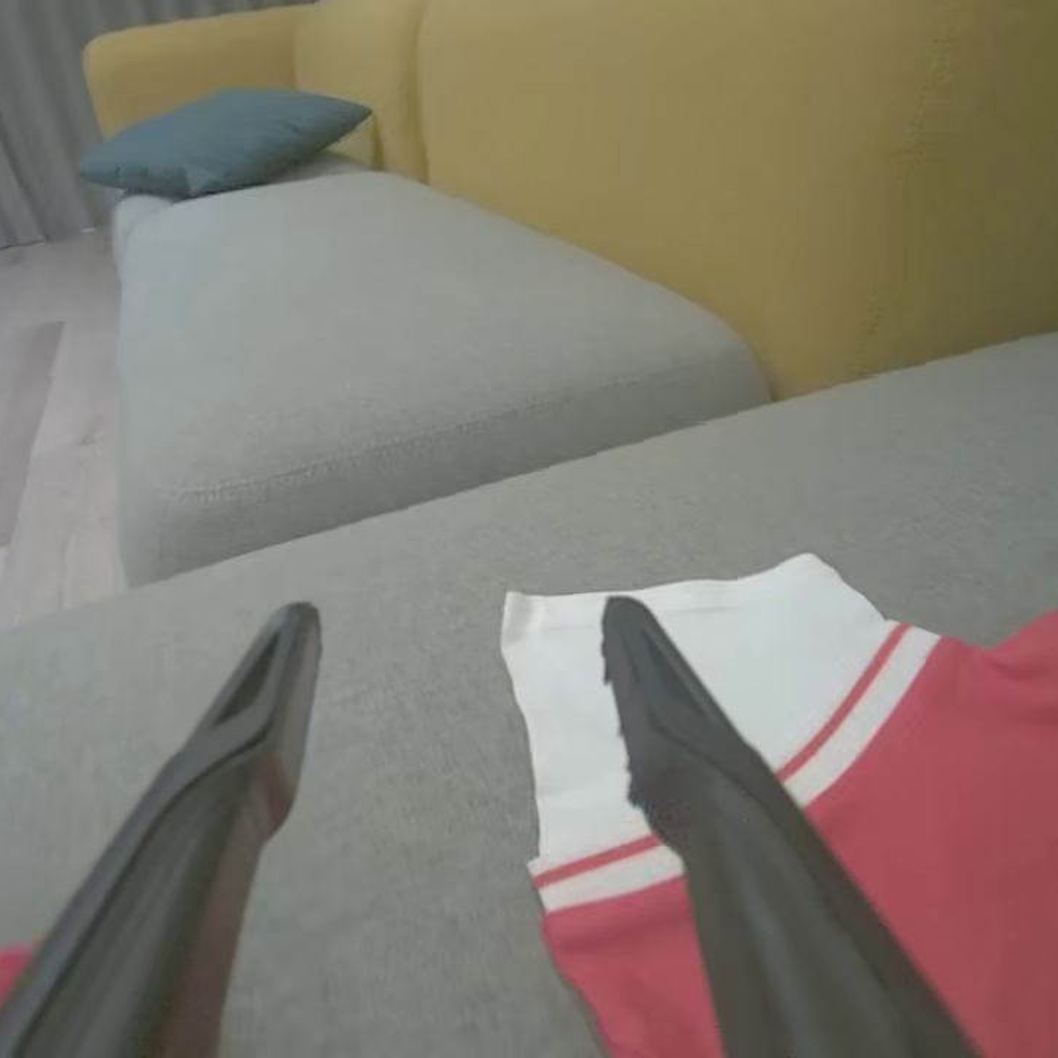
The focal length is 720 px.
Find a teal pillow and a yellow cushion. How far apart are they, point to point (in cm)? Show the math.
Teal pillow: pixel (243, 134), depth ≈ 138.8 cm
Yellow cushion: pixel (850, 163), depth ≈ 53.9 cm
Gap across the image ≈ 89.4 cm
Depth gap = 138.8 − 53.9 = 84.9 cm
Distance = √(gap across the image² + depth gap²) = √(89.4² + 84.9²) = 123.3 cm
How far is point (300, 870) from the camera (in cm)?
21.9
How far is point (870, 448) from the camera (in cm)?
37.7
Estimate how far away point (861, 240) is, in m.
0.558
